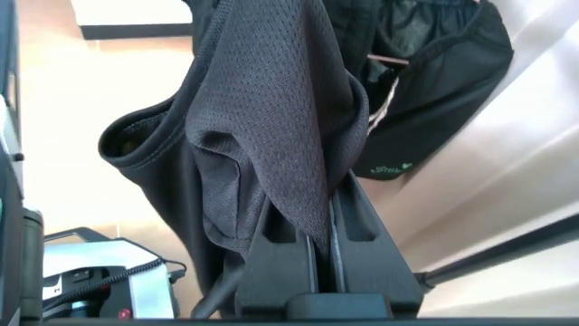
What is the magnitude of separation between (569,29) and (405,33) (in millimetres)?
218

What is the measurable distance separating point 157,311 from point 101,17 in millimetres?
1487

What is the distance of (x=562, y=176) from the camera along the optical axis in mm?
464

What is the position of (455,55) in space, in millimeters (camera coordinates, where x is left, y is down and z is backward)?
(-250, -160, -430)

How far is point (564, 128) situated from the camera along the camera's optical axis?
1.460ft

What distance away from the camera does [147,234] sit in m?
1.10

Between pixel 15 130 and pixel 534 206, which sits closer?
pixel 15 130

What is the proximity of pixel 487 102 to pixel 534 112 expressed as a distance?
0.228 feet

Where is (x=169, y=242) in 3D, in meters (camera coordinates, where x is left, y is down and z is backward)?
(0.446, 0.300, -1.101)

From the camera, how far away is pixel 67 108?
1.29 meters

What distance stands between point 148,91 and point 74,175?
519 mm

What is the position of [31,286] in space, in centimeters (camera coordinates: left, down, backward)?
(30.8, 14.9, -34.6)

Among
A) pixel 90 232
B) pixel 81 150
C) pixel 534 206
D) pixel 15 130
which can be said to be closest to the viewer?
pixel 15 130

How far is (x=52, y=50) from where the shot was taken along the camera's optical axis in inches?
55.94

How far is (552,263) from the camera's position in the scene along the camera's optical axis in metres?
0.53

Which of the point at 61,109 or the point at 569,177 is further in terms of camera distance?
the point at 61,109

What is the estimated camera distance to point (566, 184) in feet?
1.51

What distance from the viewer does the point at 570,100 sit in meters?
0.43

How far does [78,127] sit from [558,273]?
1.62 metres

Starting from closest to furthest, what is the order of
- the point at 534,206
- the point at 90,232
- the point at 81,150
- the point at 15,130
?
the point at 15,130 → the point at 534,206 → the point at 90,232 → the point at 81,150

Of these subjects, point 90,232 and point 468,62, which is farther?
point 90,232

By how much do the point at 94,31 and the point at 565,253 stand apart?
1989 mm

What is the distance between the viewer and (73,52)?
56.69 inches
